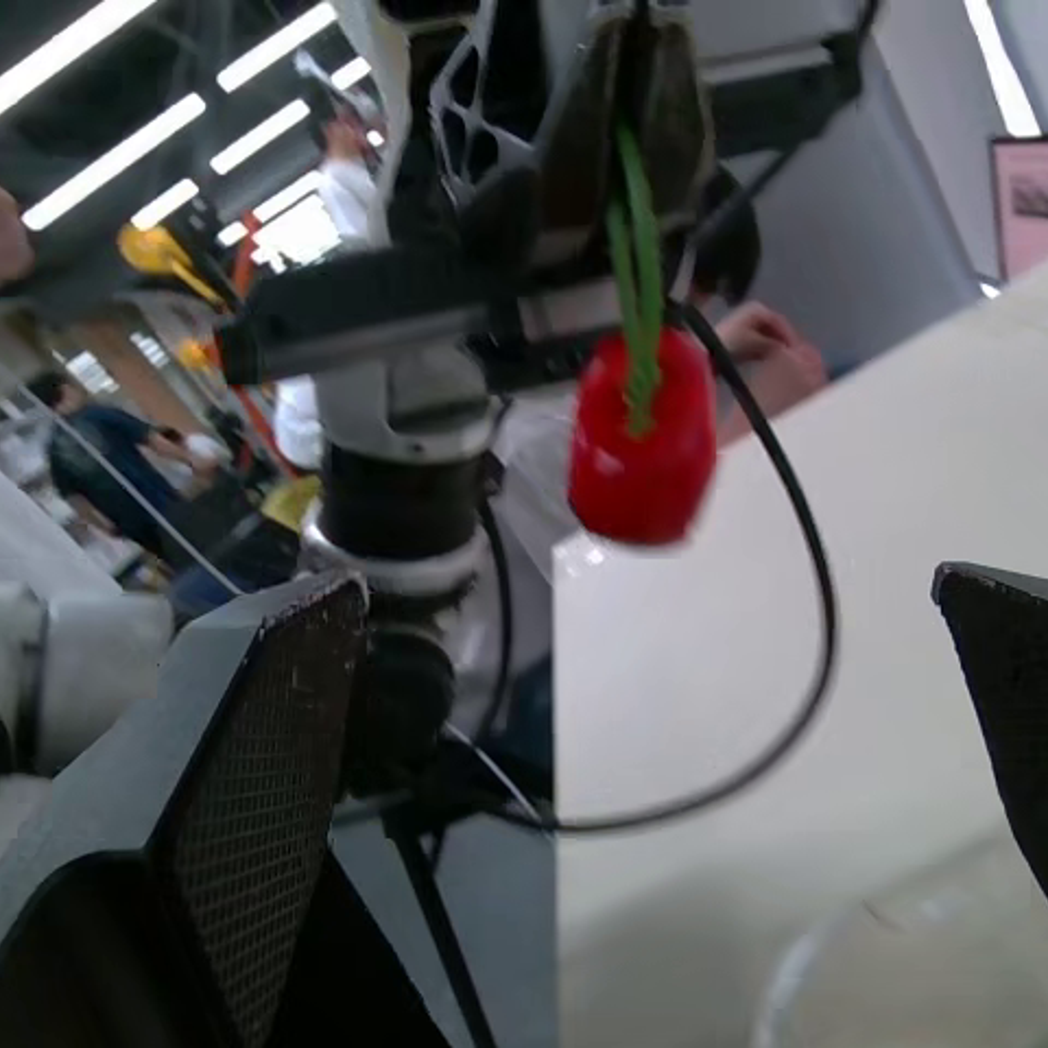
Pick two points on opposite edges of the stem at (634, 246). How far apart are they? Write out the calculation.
Physical span ≈ 3.3 cm
Edges: (620, 118), (652, 409)
Span in pixels = sqrt((652 - 620)^2 + (409 - 118)^2) = 293 px
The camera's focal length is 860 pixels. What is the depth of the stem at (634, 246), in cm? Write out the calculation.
Distance from the camera = focal length * physical span / span in pixels = 860 * 3.3 / 293 = 9.7 cm
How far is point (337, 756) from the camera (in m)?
0.088
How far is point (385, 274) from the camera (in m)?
0.138
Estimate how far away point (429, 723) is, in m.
0.327
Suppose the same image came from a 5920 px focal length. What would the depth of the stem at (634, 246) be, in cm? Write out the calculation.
Distance from the camera = focal length * physical span / span in pixels = 5920 * 3.3 / 293 = 66.7 cm
